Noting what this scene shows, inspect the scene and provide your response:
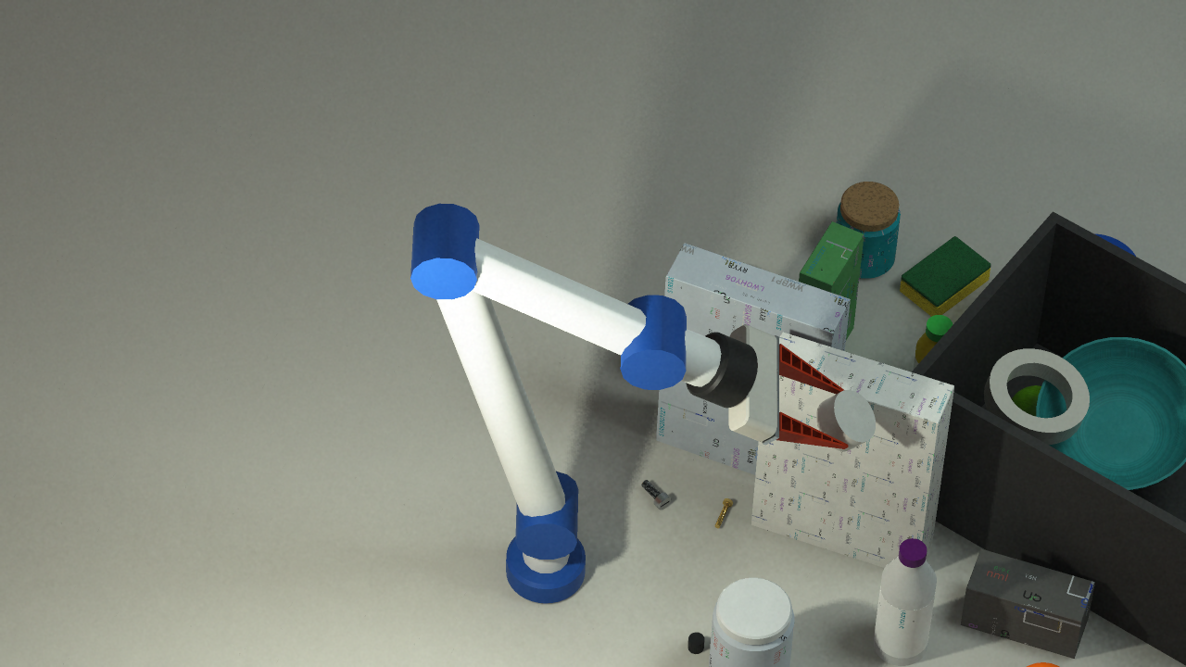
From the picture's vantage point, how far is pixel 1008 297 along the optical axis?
199.28 inches

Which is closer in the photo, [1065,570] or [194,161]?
[1065,570]

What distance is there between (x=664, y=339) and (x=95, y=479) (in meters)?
0.81

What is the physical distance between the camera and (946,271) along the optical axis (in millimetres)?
5275

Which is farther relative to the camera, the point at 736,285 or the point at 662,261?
the point at 662,261

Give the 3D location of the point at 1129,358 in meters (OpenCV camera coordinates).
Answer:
(0.607, 0.029, 5.057)

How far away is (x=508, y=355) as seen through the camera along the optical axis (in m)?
4.71

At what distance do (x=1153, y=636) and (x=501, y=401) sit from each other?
2.620 feet

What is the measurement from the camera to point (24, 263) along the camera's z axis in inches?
208.14

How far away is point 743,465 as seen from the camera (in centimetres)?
511.0

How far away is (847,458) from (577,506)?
303mm

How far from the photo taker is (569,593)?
499.1cm

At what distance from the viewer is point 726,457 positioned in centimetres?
511.2

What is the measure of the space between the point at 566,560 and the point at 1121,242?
2.699ft

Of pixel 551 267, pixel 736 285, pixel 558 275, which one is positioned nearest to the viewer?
pixel 558 275

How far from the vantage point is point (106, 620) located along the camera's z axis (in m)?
4.97

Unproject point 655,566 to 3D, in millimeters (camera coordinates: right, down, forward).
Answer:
(70, 262, 5031)

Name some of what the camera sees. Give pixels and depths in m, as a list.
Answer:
- jar [875,222]: 5.226 m
- bottle [905,606]: 4.866 m
